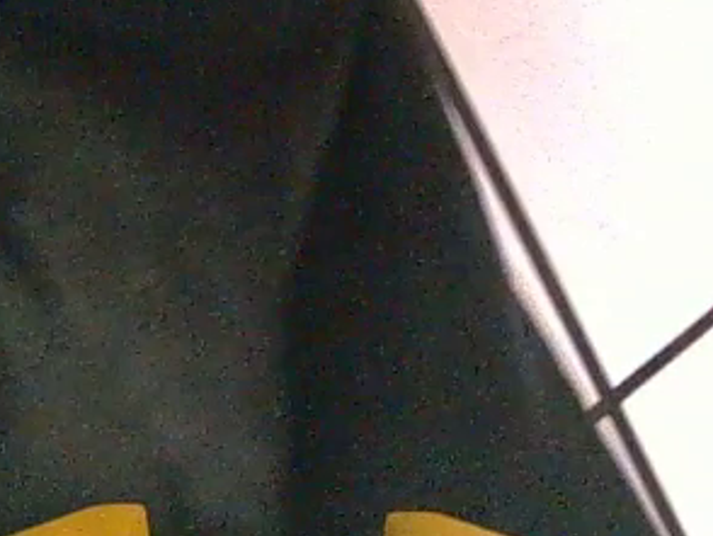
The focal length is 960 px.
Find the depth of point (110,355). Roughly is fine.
about 145 millimeters
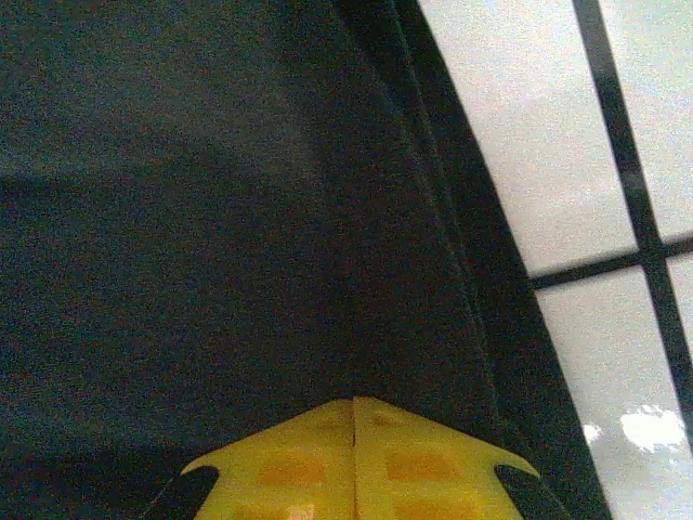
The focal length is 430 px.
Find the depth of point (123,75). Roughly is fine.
about 104 millimeters
